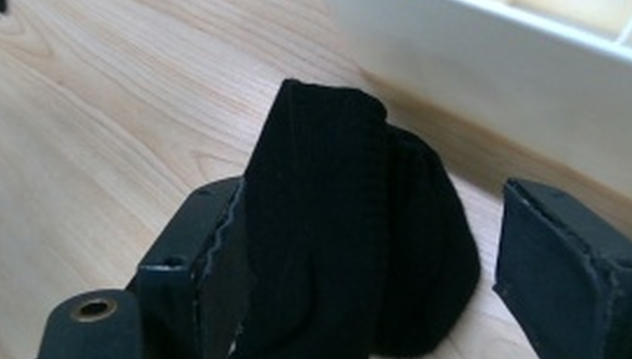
- Which is closer to where the photo was taken from, the point at (66, 78) or the sock @ (367, 299)?
- The sock @ (367, 299) is nearer the lens.
- Which is closer to where the photo was taken from, the point at (420, 217) or the point at (213, 101)?
- The point at (420, 217) is nearer the lens.
- Which is closer to where the photo was taken from, the point at (544, 85) or the point at (229, 52)?
- The point at (544, 85) is nearer the lens.
- How distant is the point at (229, 52) from the sock @ (367, 299)?
- Close to 15.0 cm.
- Depth of the point at (434, 292) from the viewer?
- About 17.2 cm.
- What's the distance from my viewpoint to the point at (357, 271)?
- It's roughly 17.4 cm from the lens.
